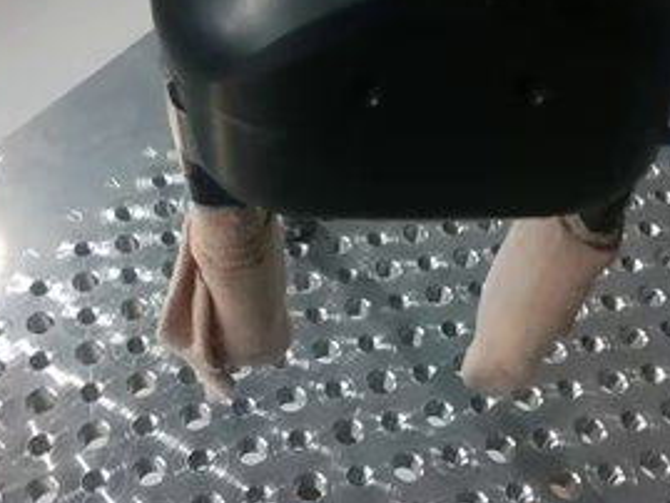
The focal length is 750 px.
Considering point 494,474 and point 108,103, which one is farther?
point 108,103

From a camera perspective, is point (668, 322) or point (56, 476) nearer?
point (56, 476)

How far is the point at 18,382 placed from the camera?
22.1 cm

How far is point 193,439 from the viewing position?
212 millimetres

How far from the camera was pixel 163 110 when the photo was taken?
30.3 centimetres

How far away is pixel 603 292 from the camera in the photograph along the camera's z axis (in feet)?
0.838

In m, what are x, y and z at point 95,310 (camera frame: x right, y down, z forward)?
(-0.075, 0.019, 0.239)

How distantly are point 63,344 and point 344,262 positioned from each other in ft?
0.307

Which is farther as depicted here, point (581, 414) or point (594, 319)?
point (594, 319)

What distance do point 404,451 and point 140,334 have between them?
0.088 meters

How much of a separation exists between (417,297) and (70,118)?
15.2 cm

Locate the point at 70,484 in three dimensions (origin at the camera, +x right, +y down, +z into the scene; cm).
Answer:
(-7.1, 6.3, 20.2)

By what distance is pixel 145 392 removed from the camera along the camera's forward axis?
0.221 metres

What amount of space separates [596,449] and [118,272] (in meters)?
0.159

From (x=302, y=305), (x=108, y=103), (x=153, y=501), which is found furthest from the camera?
(x=108, y=103)

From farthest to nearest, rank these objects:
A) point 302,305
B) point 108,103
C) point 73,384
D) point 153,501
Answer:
point 108,103
point 302,305
point 73,384
point 153,501

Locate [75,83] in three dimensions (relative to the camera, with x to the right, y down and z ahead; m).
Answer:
(-0.106, -0.069, 0.317)

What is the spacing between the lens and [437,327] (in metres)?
0.242

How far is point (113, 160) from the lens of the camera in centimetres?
28.3

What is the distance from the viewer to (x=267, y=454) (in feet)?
0.690

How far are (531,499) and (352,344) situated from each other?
0.228 ft

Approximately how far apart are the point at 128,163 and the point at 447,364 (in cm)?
13.9

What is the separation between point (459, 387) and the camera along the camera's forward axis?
0.748 ft
